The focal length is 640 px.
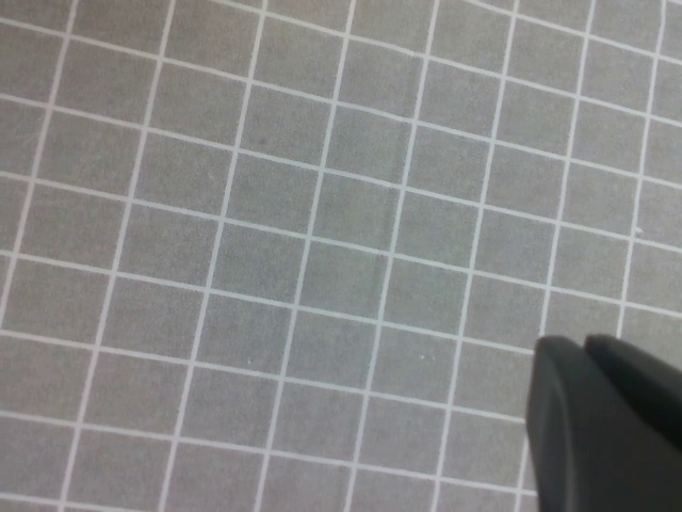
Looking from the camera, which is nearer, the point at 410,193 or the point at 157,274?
the point at 157,274

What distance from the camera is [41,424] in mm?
321

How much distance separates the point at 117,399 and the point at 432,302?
176 millimetres

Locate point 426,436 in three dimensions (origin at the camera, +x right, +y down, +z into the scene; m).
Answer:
(0.053, 0.096, 0.357)

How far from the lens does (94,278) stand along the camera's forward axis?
13.06 inches

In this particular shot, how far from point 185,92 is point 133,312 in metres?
0.121

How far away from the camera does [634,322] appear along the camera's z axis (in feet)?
1.268

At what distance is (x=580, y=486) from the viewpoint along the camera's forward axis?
0.070 metres

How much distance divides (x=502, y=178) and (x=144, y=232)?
0.206m

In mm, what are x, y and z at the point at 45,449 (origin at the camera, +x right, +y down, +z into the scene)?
(-142, 92, 321)

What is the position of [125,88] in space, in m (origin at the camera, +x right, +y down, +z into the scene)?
(-0.110, -0.093, 0.342)

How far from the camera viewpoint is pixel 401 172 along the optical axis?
0.367m

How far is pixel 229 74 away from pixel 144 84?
0.150 feet

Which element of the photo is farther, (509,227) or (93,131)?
(509,227)

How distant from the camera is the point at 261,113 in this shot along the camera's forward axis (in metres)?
0.355

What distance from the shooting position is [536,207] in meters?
0.381

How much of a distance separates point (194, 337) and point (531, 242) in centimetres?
20.1

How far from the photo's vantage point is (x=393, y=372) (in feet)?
1.170

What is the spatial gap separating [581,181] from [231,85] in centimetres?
21.3

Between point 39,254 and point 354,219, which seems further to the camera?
point 354,219

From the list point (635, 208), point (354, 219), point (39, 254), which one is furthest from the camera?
point (635, 208)

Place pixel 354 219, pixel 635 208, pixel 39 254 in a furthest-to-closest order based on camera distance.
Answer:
pixel 635 208
pixel 354 219
pixel 39 254

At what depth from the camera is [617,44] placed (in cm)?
40.0
